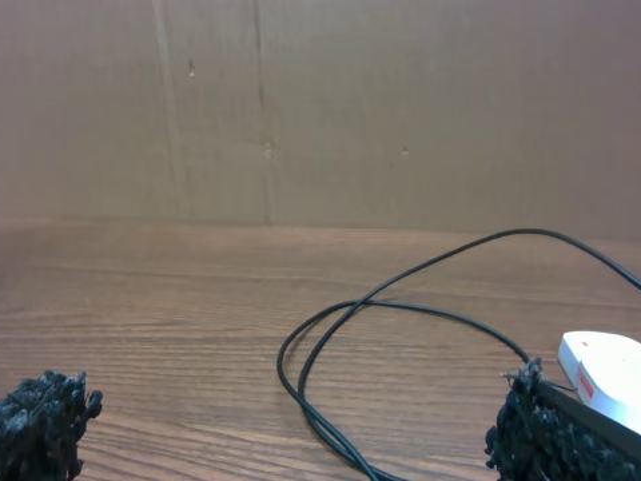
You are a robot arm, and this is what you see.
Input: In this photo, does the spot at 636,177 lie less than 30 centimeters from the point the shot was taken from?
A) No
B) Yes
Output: A) No
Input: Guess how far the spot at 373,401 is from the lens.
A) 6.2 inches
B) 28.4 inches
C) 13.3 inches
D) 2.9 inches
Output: C) 13.3 inches
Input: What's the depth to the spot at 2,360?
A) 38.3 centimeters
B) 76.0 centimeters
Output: A) 38.3 centimeters
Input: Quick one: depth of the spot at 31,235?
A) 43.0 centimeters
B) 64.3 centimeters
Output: B) 64.3 centimeters
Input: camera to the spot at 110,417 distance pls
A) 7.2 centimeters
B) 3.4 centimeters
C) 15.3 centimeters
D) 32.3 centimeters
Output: D) 32.3 centimeters
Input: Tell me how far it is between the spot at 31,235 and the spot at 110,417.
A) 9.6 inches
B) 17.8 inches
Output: B) 17.8 inches
